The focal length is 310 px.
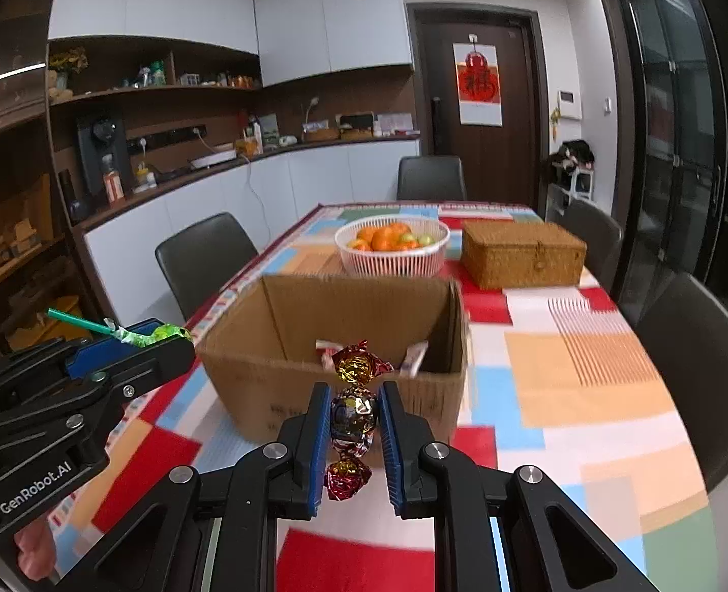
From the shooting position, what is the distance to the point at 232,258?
3.257ft

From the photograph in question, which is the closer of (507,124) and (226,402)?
(226,402)

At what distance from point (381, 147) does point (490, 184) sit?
0.981 meters

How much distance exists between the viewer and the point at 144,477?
0.878 feet

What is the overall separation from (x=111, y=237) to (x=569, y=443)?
1227 mm

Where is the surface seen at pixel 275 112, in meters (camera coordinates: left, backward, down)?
(0.674, -2.064, -1.433)

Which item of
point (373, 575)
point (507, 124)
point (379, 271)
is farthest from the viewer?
point (507, 124)

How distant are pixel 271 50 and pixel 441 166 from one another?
1395 millimetres

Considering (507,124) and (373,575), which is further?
(507,124)

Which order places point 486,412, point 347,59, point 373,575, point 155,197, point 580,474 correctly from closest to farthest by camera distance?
point 373,575 < point 580,474 < point 486,412 < point 155,197 < point 347,59

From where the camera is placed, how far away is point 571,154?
1.648 m

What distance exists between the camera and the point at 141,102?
1067 millimetres

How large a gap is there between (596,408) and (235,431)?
0.466 m

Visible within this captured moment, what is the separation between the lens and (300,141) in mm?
2142

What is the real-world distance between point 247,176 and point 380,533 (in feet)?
5.552

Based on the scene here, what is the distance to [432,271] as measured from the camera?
2.083ft

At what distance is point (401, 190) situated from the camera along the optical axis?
1677mm

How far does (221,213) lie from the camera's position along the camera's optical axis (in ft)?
3.285

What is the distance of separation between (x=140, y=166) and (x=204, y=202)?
486mm

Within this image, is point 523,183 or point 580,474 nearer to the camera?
point 580,474

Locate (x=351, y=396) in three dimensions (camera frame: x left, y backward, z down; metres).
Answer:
(0.005, -0.108, 0.036)

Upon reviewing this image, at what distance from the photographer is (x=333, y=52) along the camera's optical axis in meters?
1.539

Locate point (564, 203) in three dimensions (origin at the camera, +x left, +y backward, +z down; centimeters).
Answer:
(-139.9, -179.5, -65.6)
